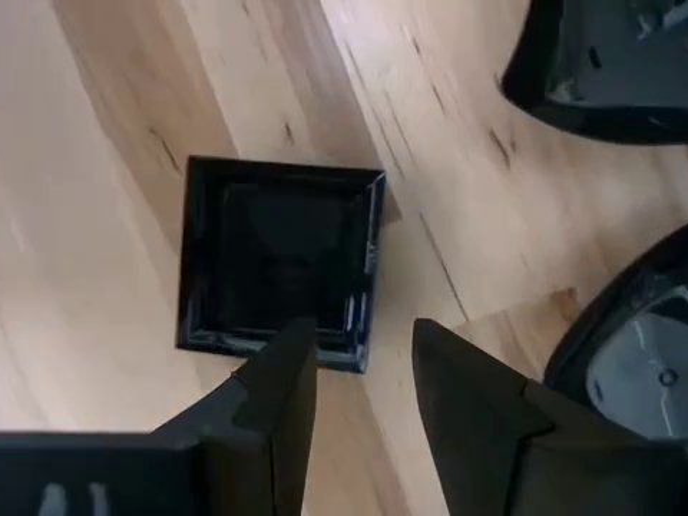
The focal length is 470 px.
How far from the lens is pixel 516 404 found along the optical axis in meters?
0.067

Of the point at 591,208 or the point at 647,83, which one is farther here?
the point at 591,208

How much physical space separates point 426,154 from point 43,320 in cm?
15.3

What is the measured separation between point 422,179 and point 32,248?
14.5cm

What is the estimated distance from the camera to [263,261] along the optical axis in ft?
0.496

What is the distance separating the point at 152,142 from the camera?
162 millimetres

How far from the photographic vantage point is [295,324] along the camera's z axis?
0.101m

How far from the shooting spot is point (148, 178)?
0.163 meters

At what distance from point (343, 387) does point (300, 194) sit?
0.069 m

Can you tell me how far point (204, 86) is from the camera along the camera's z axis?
15.9 centimetres

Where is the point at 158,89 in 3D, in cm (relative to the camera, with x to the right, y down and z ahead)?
(-6.5, -5.9, 16.1)

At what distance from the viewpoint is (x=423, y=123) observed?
154 millimetres

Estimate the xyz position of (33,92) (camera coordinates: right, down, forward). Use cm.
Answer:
(-11.3, -6.0, 16.5)

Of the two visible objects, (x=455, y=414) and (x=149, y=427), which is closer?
(x=455, y=414)

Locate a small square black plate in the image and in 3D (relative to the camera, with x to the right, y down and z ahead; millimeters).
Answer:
(280,258), at (-21, 0, 151)

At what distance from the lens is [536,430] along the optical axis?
6.0 cm

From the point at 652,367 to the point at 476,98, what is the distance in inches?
3.90

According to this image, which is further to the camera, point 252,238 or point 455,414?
point 252,238
